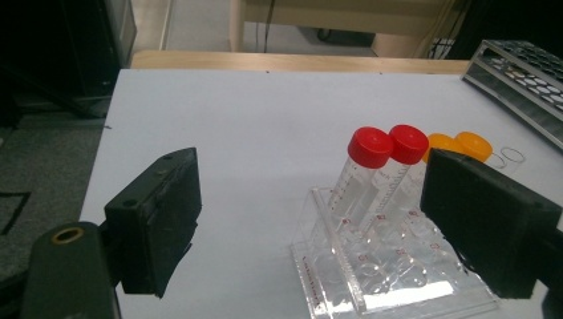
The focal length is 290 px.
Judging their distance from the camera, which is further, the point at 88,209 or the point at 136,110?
the point at 136,110

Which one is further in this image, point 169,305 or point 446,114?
point 446,114

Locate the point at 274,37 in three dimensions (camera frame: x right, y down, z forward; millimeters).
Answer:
(-55, -948, 2241)

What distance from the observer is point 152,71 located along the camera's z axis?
391 millimetres

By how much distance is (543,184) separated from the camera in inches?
13.57

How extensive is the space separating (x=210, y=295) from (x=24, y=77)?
1351mm

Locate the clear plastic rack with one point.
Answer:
(391, 273)

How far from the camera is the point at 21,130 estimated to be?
1.167 metres

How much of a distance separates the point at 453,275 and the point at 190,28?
239.1 centimetres

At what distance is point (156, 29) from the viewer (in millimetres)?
2056

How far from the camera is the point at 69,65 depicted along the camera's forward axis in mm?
1182

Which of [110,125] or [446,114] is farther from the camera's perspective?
[446,114]

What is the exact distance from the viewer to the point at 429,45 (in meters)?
1.740

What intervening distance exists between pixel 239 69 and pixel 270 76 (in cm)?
4.6

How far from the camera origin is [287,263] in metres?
0.226

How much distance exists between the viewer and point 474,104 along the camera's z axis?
18.39 inches

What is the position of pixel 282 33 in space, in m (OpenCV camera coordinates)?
(0.008, -1.014, 2.322)

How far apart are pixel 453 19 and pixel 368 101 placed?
5.371 ft
